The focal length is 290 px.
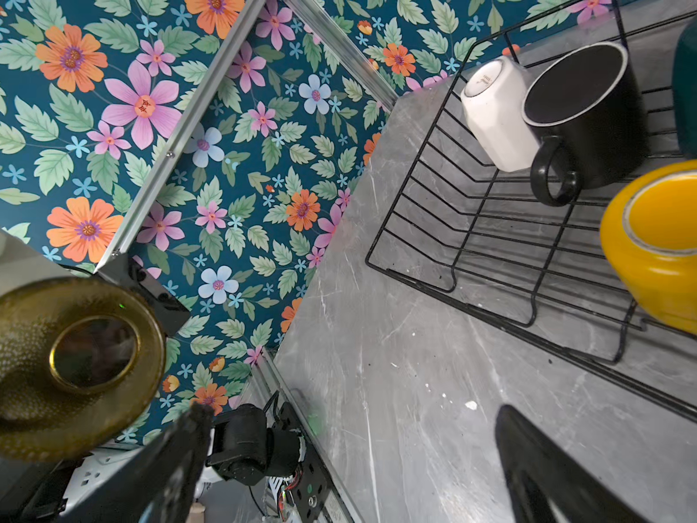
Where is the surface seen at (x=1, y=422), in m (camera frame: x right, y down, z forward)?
(-0.137, 0.059, 0.118)

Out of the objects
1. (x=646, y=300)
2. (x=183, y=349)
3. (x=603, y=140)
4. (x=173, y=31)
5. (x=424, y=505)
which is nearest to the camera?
(x=646, y=300)

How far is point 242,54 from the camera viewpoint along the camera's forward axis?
25.53 inches

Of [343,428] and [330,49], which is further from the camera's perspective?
[330,49]

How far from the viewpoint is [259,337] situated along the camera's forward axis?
2.589 feet

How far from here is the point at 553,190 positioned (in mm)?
358

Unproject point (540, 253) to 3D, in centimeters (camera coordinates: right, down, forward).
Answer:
(22.4, -0.9, 34.2)

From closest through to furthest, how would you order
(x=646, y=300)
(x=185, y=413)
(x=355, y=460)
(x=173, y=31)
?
(x=185, y=413)
(x=646, y=300)
(x=355, y=460)
(x=173, y=31)

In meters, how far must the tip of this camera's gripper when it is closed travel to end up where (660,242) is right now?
0.206

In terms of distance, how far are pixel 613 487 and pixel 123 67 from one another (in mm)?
885

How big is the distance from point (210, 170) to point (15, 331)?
0.609 metres

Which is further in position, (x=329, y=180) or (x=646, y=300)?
(x=329, y=180)

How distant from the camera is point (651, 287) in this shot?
0.179 meters

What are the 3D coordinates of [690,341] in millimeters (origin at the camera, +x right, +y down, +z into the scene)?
(268, 59, 231)

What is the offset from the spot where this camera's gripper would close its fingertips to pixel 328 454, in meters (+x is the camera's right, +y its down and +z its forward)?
(-0.031, 0.237, 0.375)

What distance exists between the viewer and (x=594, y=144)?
25.6 cm

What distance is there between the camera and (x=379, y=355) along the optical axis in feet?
1.548

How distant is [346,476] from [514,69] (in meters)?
0.526

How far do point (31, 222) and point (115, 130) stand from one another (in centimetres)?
21.4

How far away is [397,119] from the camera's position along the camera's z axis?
73.2cm

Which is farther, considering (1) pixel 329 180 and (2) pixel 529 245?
(1) pixel 329 180

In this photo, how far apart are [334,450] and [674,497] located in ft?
1.233

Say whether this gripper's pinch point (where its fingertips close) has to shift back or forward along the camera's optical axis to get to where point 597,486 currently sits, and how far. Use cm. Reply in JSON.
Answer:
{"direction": "back", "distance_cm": 2.9}

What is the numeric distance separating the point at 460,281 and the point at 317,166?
518mm

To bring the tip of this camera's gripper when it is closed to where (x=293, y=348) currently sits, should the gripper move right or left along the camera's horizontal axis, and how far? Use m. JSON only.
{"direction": "left", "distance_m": 0.122}

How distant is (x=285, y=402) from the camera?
597mm

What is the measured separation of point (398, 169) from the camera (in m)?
0.636
